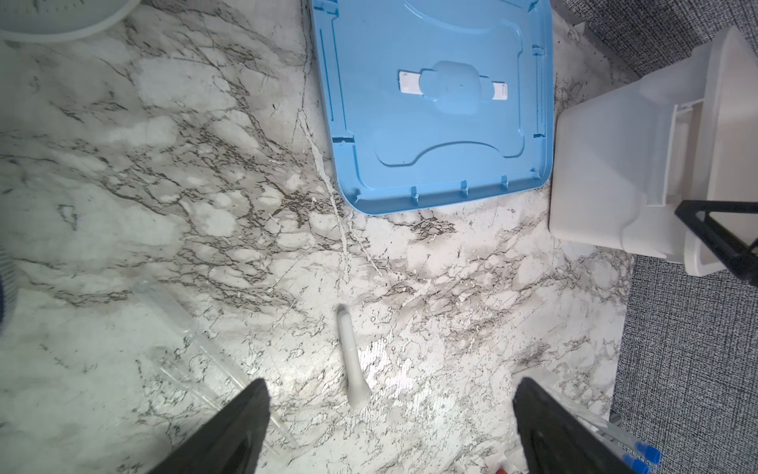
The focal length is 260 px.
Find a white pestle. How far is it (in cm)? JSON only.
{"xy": [359, 392], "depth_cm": 27.2}
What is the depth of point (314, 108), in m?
0.241
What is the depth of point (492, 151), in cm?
34.7
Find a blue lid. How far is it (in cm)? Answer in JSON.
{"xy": [438, 71], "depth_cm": 29.4}
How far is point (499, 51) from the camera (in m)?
0.334
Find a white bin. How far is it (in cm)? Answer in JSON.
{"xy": [659, 143], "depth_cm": 29.1}
